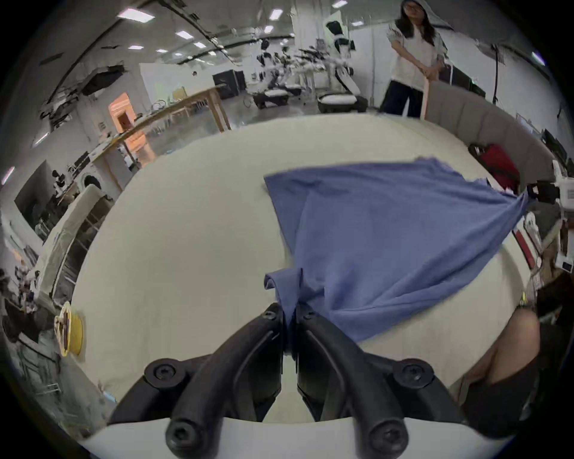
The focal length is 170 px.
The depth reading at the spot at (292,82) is 3431 millimeters.
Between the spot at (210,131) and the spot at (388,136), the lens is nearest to the spot at (388,136).
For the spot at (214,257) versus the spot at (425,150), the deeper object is the spot at (425,150).
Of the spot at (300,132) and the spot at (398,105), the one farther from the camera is the spot at (398,105).
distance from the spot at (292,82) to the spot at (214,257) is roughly 5114 millimeters
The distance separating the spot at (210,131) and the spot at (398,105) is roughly 2979 millimeters.
